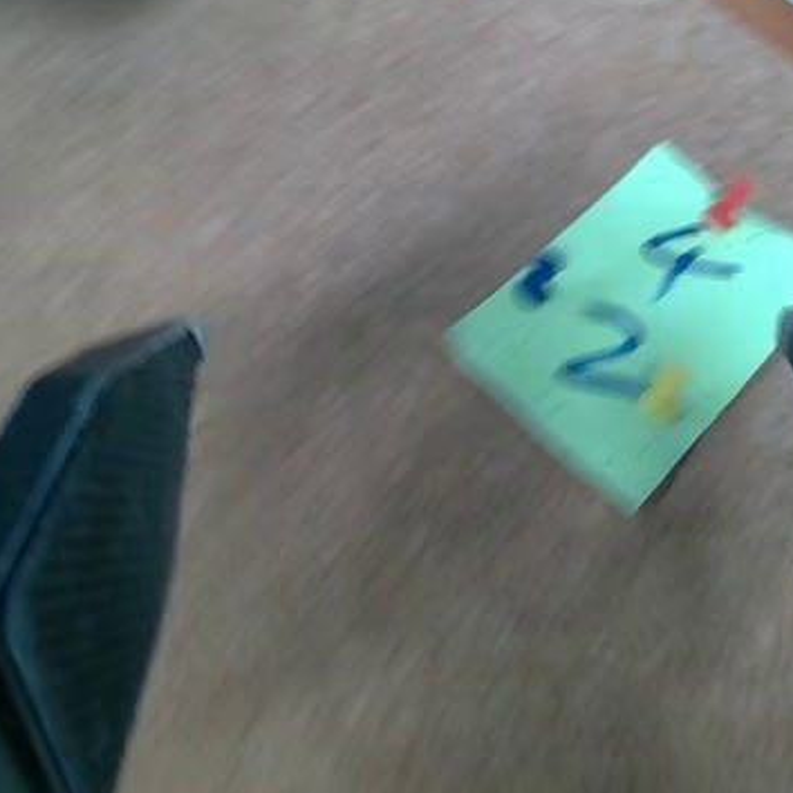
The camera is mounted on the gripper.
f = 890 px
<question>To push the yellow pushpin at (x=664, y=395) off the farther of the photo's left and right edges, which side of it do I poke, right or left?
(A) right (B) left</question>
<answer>A</answer>
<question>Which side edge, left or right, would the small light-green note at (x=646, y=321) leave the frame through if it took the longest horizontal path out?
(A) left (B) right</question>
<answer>A</answer>
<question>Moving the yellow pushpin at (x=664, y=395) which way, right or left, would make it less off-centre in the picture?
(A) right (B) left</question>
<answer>B</answer>
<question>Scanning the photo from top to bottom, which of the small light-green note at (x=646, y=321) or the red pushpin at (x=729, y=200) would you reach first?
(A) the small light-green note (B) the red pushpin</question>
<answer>B</answer>
